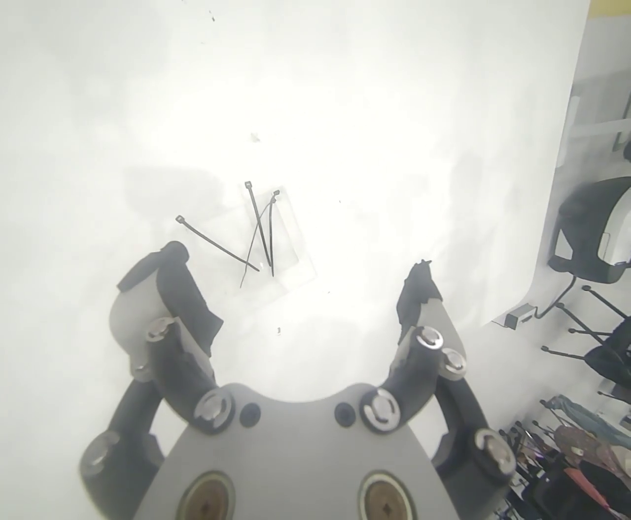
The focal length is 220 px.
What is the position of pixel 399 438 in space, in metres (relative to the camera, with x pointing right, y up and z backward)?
(0.024, -0.045, -0.055)

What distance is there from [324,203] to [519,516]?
15.482ft

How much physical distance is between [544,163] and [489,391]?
2743mm

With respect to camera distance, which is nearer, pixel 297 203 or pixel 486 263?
pixel 297 203

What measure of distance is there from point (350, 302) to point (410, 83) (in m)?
0.258

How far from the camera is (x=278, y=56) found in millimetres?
184

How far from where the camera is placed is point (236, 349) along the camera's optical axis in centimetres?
25.3

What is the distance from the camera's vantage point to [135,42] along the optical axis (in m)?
0.153

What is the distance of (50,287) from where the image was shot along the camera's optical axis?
175 millimetres

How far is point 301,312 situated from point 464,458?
0.215 metres

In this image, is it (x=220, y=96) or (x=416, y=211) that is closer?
(x=220, y=96)

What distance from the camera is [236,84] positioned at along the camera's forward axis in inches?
7.08

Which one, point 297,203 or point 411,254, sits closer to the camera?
point 297,203

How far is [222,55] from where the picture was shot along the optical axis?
0.171 meters

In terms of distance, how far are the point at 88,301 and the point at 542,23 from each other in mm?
578

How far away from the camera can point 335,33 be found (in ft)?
0.637

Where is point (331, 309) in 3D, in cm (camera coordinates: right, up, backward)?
(3.6, -6.8, -28.7)

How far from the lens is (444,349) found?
0.080 m

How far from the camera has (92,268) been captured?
18.1cm

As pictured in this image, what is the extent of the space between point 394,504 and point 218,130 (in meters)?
0.230

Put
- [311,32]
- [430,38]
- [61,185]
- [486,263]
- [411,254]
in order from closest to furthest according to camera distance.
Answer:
[61,185]
[311,32]
[430,38]
[411,254]
[486,263]

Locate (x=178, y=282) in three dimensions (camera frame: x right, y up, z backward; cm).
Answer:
(-5.6, -1.1, -9.9)

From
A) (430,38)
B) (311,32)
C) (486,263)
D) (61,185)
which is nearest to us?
(61,185)
